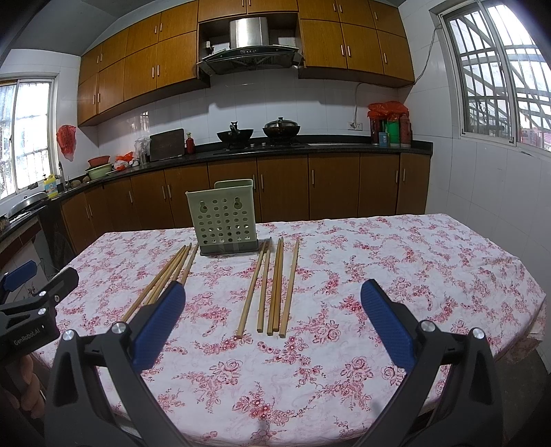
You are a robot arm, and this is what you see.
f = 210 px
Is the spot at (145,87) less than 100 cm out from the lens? no
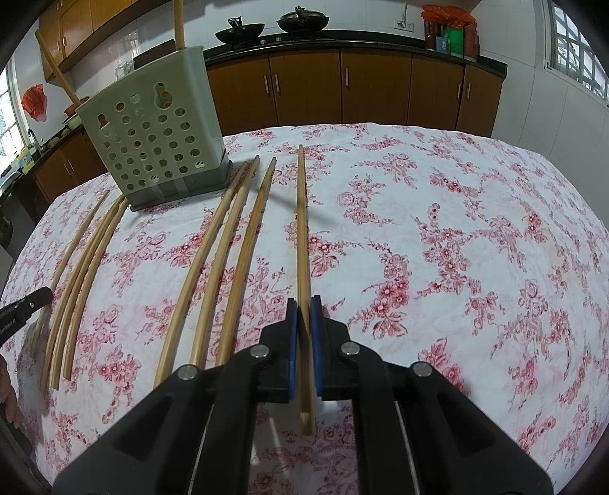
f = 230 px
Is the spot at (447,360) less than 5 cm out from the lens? no
